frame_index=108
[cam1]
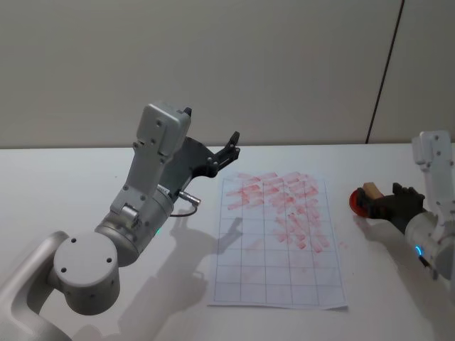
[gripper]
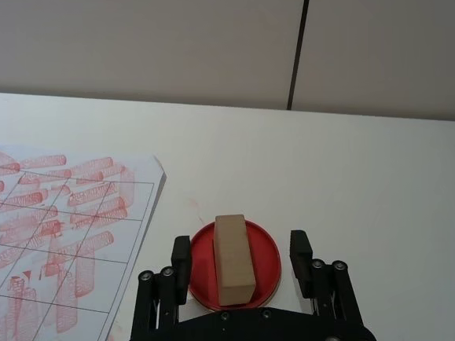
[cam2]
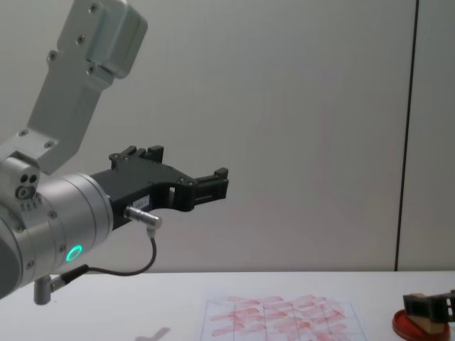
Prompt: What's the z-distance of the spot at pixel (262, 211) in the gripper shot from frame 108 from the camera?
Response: The depth is 24.6 centimetres.

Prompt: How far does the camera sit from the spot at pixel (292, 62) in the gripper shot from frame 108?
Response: It's 28.5 centimetres away.

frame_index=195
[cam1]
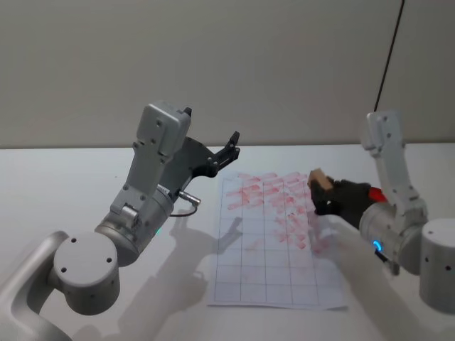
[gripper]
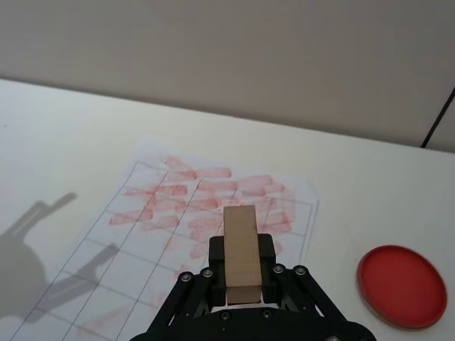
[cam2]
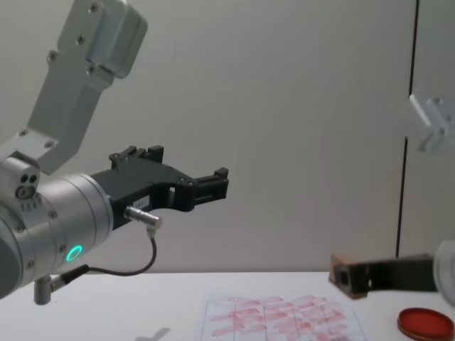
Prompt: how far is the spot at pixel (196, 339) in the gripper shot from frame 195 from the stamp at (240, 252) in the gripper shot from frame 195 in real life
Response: Around 6.1 centimetres.

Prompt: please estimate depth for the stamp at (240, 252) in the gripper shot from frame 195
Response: It's roughly 15.9 centimetres from the lens.

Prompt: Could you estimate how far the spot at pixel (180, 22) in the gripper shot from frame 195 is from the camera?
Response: Somewhere near 32.8 centimetres.

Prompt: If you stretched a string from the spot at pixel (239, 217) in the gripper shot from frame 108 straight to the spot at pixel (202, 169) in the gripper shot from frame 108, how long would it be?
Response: About 9.3 centimetres.

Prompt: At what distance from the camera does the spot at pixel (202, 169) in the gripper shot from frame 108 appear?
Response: Looks like 27.1 centimetres.

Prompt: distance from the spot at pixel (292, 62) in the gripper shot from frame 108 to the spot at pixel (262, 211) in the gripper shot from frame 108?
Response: I'd say 14.3 centimetres.

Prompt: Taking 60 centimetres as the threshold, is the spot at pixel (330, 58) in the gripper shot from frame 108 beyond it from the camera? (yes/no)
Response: no

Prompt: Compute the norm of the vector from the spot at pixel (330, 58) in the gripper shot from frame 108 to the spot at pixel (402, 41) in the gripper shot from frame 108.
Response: About 5.8 centimetres.

